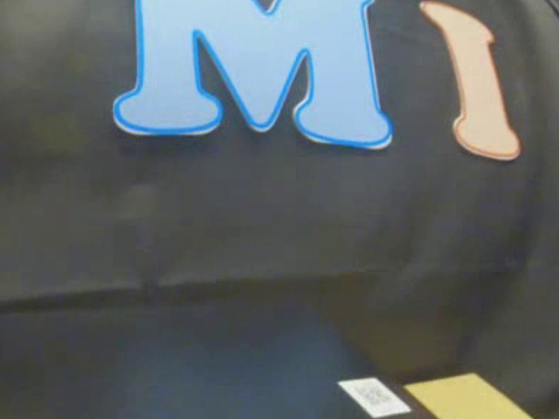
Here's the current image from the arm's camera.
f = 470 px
<question>Give me the range from the camera to the point at <262, 99>.</question>
<answer>It's roughly 50.0cm from the lens.</answer>
<question>Tell which is farther away: the point at <132, 116> or the point at <295, 23>.</question>
<answer>Farther: the point at <295, 23></answer>
<question>How far are the point at <262, 99> and the point at <295, 23> from each other?</question>
<answer>My estimate is 13.1cm.</answer>
<question>The point at <123, 165> and the point at <431, 311>: how much farther off is the second one?</question>
<answer>22.3cm farther.</answer>
